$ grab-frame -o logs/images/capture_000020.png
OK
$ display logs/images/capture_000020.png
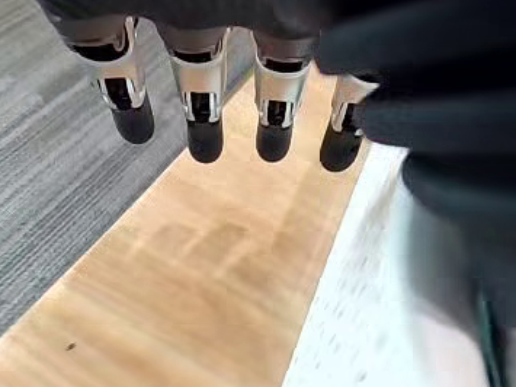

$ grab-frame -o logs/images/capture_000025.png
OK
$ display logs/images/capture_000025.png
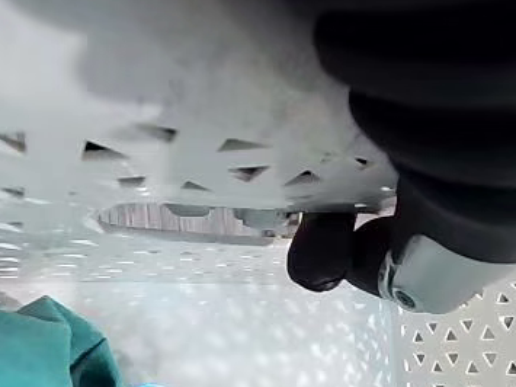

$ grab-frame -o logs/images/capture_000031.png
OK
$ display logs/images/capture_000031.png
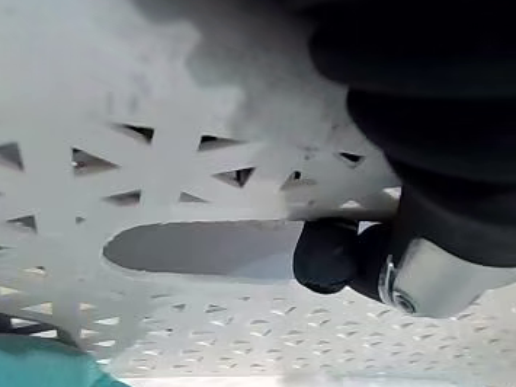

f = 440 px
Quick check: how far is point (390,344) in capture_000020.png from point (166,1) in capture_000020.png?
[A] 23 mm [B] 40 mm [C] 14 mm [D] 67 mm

D

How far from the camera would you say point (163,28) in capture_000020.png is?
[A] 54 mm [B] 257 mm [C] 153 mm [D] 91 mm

D

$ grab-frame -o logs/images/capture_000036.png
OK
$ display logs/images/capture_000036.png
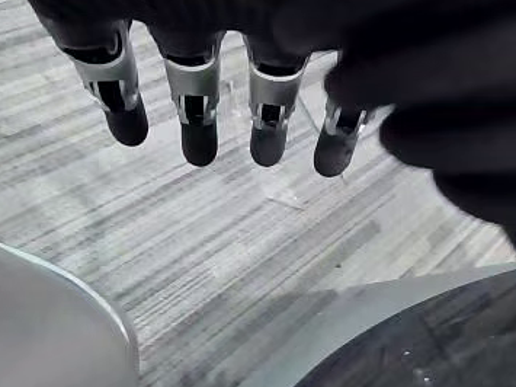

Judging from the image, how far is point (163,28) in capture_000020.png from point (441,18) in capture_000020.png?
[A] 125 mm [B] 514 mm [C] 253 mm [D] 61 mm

D

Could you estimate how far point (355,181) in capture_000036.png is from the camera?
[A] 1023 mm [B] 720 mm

B

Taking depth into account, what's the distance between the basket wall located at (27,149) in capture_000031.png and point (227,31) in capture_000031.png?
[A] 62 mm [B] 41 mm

B

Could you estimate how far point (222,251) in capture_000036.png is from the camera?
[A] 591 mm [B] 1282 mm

A

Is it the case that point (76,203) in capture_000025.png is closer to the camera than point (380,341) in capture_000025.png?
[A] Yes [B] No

A

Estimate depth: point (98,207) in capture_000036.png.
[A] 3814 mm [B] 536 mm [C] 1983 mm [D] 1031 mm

B

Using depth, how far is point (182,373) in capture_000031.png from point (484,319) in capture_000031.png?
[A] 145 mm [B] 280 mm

A

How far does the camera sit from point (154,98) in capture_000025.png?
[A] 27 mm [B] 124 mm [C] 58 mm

C

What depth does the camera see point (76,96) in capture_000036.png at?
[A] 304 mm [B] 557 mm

B

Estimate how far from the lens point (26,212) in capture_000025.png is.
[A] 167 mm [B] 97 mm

B

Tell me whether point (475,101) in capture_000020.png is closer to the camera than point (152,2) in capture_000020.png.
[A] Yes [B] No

A

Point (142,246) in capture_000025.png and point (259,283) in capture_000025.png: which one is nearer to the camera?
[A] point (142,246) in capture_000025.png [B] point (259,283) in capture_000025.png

A

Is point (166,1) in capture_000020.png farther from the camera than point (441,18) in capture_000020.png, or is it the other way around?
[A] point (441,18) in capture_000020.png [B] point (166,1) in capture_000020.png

B

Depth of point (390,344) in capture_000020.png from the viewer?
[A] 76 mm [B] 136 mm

A

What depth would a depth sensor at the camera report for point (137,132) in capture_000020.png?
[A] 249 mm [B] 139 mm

B

